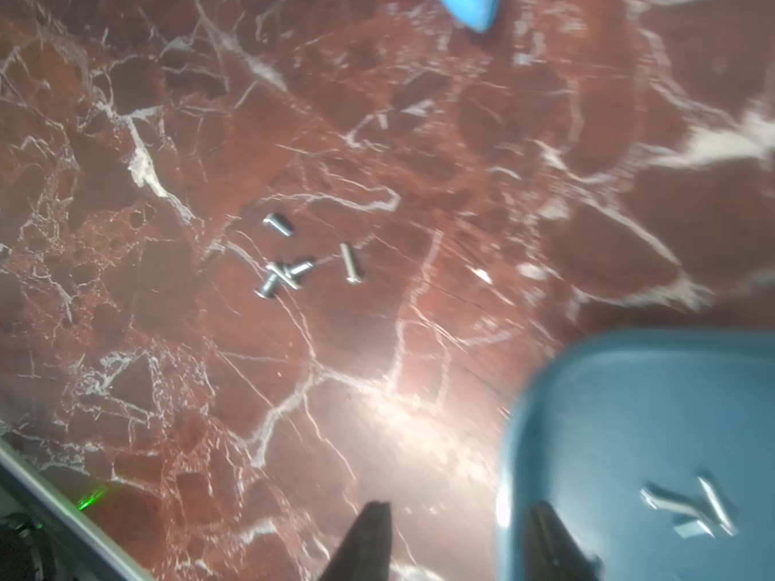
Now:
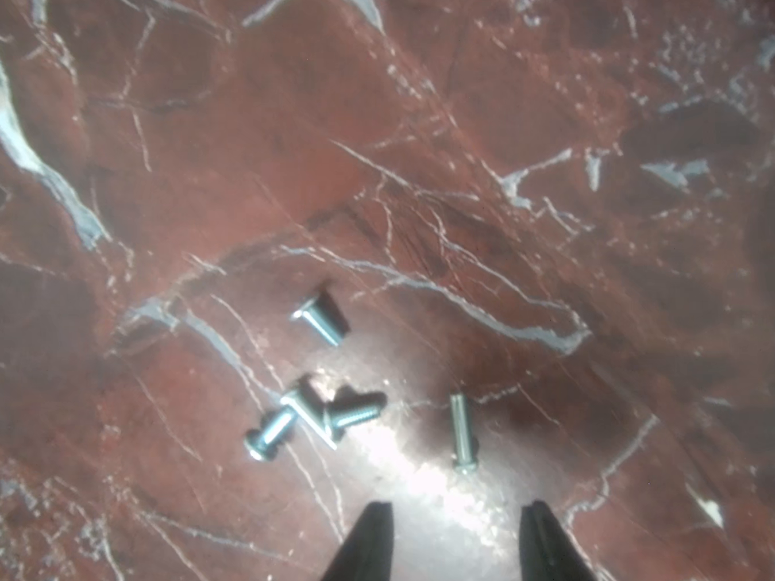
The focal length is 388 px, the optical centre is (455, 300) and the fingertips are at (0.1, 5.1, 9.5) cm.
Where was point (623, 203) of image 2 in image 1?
[398, 130]
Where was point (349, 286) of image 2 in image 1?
[291, 207]
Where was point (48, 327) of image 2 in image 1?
[174, 267]
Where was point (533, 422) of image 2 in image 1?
[384, 251]
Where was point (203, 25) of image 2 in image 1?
[220, 114]
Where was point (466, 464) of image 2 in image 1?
[355, 280]
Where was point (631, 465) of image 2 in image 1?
[436, 261]
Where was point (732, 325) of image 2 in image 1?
[463, 172]
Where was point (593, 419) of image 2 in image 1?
[411, 241]
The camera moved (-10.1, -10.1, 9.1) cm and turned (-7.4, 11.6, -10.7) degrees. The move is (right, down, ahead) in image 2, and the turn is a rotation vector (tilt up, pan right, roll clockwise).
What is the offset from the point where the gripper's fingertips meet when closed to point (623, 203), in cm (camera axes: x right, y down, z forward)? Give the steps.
In image 1: (398, 130)
Lens distortion: small
Corrected for the turn = (398, 130) rotated by (7.4, -11.6, 10.7) degrees = (350, 40)
Parallax in x = 350 - 623 = -273 px
Pixels from centre = 350 - 455 = -105 px
Depth = (focal length · move right - pixels from centre · move ahead) / parallax = (388 · (-10.1) - (-105) · 9.1) / (-273) = (-3918.8 - (-955.5)) / (-273) = -2963.3 / (-273) = 10.9 cm
Right of the camera ≈ 4.7 cm
Down from the camera ≈ -2.5 cm
Offset = (right, down, depth) - fingertips = (4.7, -2.5, 10.9) - (0.1, 5.1, 9.5) = (4.6, -7.6, 1.4) cm
Between the fingers? no
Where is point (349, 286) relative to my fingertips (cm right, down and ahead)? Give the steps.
In image 1: (291, 207)
Lens distortion: small
Corrected for the turn = (291, 207) rotated by (7.4, -11.6, 10.7) degrees = (207, 95)
Parallax in y = 95 - 286 = -191 px
Pixels from centre = 95 - 300 = -205 px
Depth = (focal length · move down - pixels from centre · move ahead) / parallax = (388 · (-10.1) - (-205) · 9.1) / (-191) = (-3918.8 - (-1865.5)) / (-191) = -2053.3 / (-191) = 10.8 cm
Right of the camera = (x - centre x) · depth / focal length = (349 - 455) · 10.8 / 388 = -3.0 cm
Down from the camera = (y - centre y) · depth / focal length = (286 - 300) · 10.8 / 388 = -0.4 cm
Offset = (right, down, depth) - fingertips = (-3.0, -0.4, 10.8) - (0.1, 5.1, 9.5) = (-3.1, -5.5, 1.3) cm
Between the fingers? no
